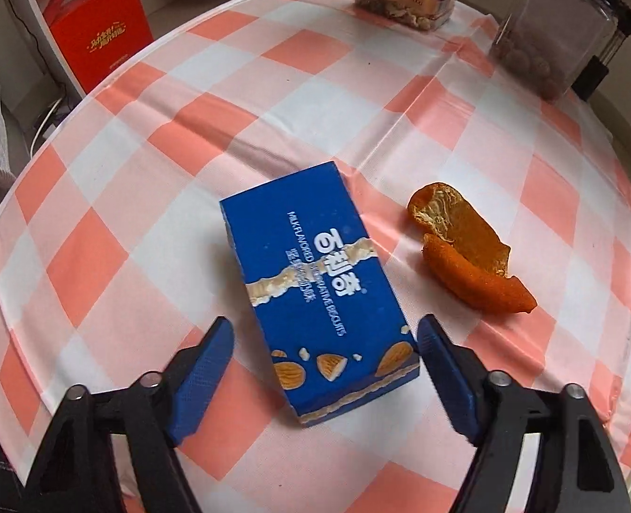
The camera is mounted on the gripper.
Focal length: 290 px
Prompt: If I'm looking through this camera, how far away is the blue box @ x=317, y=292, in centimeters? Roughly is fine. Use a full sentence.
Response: Along the camera's viewing axis, the blue box @ x=317, y=292 is 11 centimeters out.

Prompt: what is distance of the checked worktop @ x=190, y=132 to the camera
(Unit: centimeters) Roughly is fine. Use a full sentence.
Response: The camera is separated from the checked worktop @ x=190, y=132 by 16 centimeters.

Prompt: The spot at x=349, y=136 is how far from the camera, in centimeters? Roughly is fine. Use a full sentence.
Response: Relative to the camera, the spot at x=349, y=136 sits at a depth of 16 centimeters.

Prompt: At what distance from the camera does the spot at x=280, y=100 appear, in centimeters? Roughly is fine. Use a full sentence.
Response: The distance between the lens and the spot at x=280, y=100 is 17 centimeters.

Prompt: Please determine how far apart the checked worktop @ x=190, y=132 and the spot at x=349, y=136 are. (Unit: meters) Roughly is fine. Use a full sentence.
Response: The distance of the checked worktop @ x=190, y=132 from the spot at x=349, y=136 is about 0.10 meters.

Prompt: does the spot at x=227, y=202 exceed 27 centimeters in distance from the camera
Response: no

